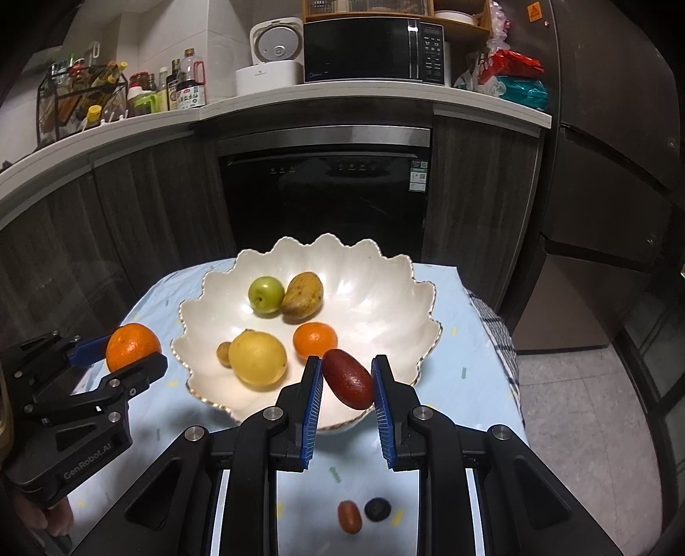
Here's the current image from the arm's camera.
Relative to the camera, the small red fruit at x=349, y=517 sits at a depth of 147 mm.
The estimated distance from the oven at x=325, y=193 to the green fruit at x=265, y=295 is 464 mm.
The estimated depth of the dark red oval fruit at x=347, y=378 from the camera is 103 mm.
